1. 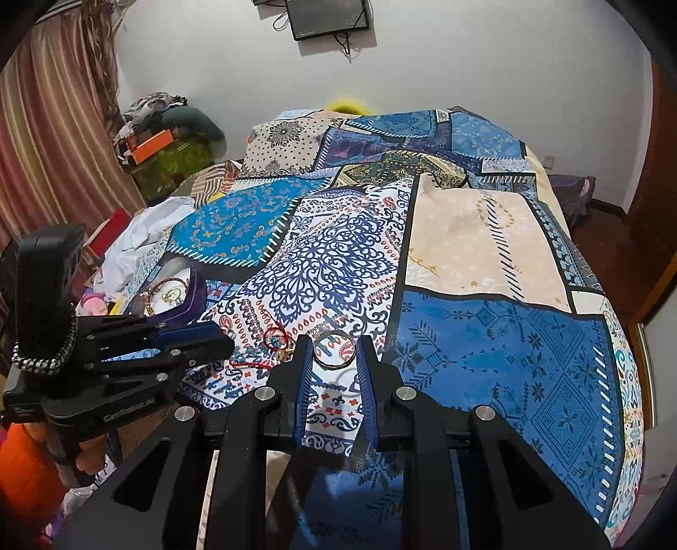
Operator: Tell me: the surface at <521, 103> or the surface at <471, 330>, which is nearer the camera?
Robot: The surface at <471, 330>
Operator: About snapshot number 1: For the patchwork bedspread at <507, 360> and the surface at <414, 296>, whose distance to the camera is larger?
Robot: The surface at <414, 296>
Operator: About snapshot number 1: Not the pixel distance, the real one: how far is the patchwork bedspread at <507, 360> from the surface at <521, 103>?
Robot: 1546 mm
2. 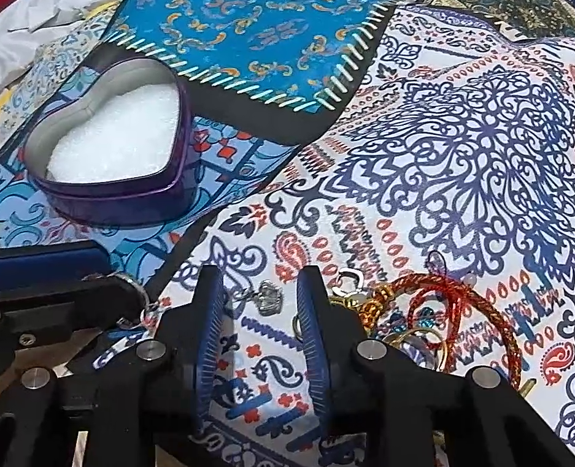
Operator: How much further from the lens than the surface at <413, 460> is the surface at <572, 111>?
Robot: 99 mm
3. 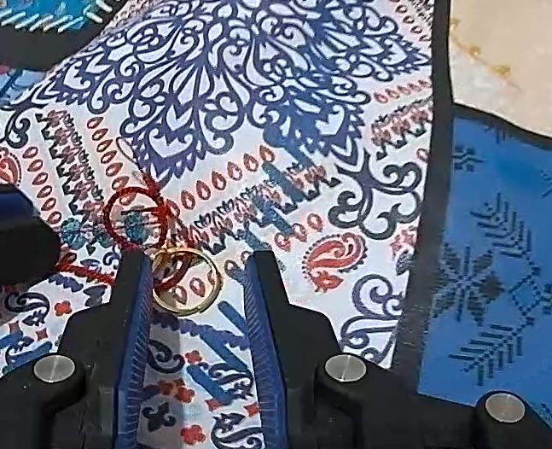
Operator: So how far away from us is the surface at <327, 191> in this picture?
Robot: 146 mm
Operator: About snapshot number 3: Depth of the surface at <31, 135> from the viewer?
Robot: 159 mm
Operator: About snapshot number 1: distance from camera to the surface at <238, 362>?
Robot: 174 mm
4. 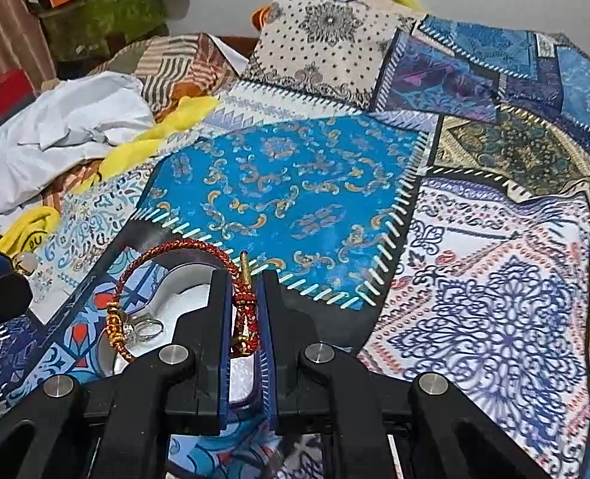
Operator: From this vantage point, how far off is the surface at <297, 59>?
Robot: 535 mm
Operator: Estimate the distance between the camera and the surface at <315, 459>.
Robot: 157 mm
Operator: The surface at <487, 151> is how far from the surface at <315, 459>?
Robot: 354 mm
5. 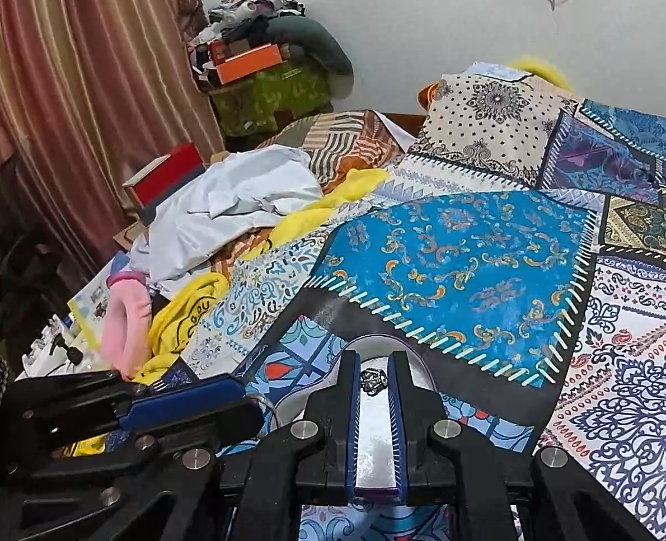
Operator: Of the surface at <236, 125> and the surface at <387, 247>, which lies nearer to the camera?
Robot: The surface at <387, 247>
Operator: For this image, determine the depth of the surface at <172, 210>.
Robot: 776 mm
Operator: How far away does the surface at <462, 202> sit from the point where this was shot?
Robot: 328 mm
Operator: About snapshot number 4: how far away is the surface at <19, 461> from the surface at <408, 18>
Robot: 730 mm
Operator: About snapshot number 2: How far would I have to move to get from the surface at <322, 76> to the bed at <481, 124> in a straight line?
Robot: 118 mm
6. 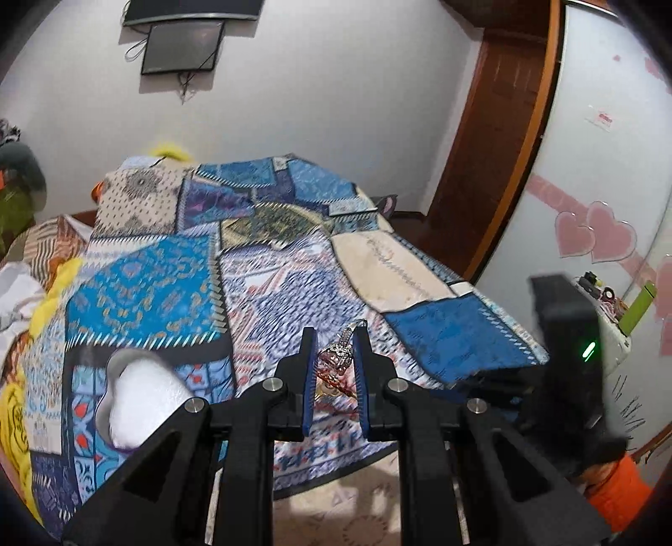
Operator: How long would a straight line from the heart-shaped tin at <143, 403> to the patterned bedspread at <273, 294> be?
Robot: 187 mm
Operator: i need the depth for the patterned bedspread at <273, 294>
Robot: 290 mm
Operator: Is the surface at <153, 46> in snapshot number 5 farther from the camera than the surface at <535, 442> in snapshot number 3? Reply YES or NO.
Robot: YES
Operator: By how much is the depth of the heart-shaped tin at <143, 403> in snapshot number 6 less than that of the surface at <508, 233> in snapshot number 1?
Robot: 89 mm
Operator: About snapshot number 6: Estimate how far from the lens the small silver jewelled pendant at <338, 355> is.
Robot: 127 mm
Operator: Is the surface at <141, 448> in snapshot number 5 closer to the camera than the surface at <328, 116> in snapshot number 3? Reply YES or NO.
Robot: YES
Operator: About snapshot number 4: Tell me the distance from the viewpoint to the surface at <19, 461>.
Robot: 46 mm
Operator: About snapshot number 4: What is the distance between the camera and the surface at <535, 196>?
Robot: 288 mm
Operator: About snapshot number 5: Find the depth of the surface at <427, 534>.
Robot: 125 mm
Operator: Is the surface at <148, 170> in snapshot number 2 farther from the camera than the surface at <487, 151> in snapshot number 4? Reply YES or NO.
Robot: NO
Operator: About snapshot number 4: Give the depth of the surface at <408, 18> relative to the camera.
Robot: 564 mm
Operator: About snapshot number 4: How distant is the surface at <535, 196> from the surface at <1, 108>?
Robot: 1281 mm
